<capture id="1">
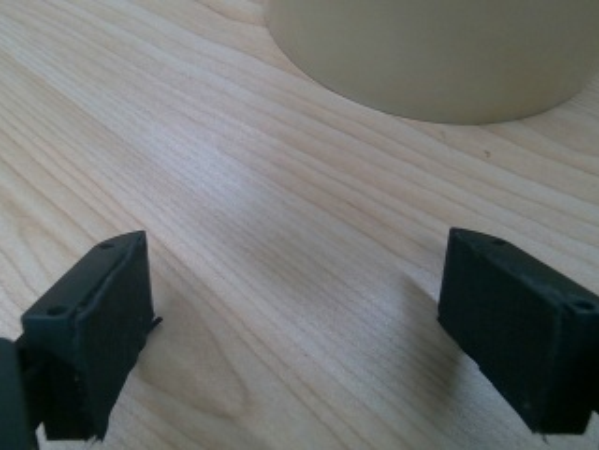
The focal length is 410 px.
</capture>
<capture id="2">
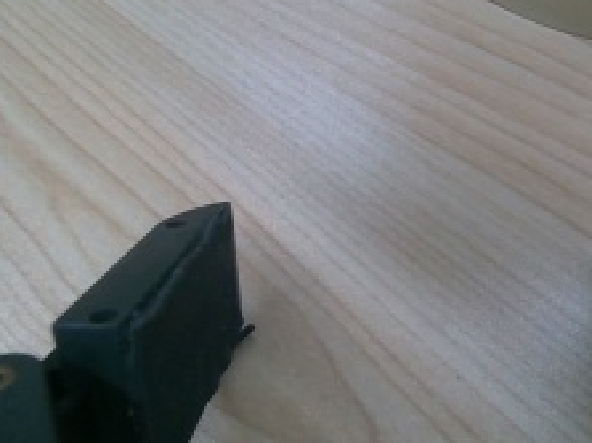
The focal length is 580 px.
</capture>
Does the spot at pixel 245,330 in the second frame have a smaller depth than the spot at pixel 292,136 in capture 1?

yes

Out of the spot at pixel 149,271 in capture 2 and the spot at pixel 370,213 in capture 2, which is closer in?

the spot at pixel 149,271 in capture 2

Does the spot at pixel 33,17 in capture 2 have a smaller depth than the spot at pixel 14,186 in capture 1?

no

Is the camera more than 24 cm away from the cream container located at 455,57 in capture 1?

no

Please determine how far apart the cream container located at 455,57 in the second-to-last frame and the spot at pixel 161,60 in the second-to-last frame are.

10.0 cm

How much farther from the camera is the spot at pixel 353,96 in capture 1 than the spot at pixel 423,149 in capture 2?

2.4 cm

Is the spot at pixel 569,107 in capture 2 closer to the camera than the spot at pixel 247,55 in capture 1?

yes

